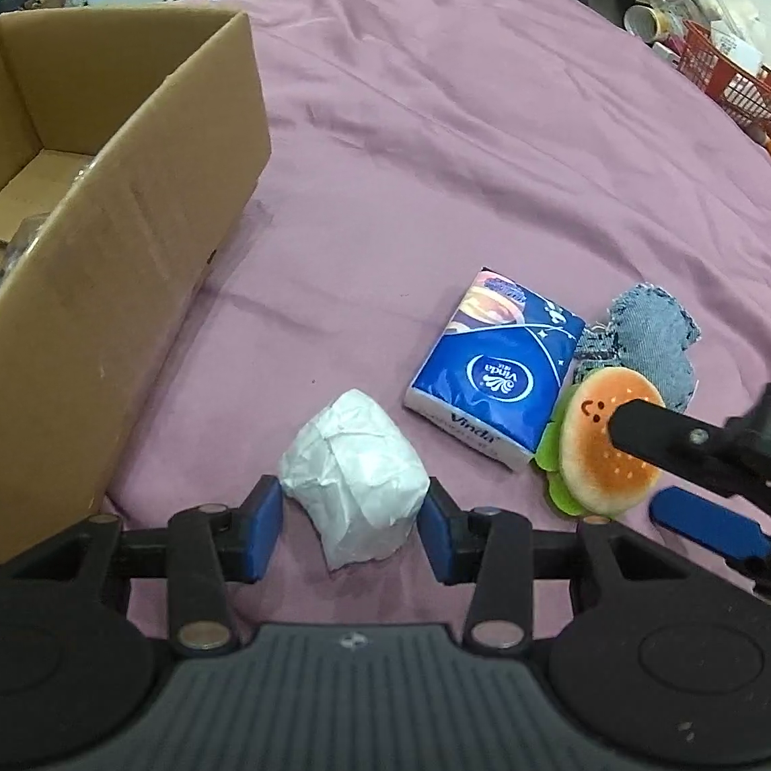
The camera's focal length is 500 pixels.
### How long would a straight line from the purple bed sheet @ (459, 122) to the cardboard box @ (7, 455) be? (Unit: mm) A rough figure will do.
Looks like 276 millimeters.

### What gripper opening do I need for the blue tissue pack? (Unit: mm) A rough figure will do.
That'd be about 48 millimeters.

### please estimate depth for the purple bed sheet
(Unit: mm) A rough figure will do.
I'd say 264 millimeters.

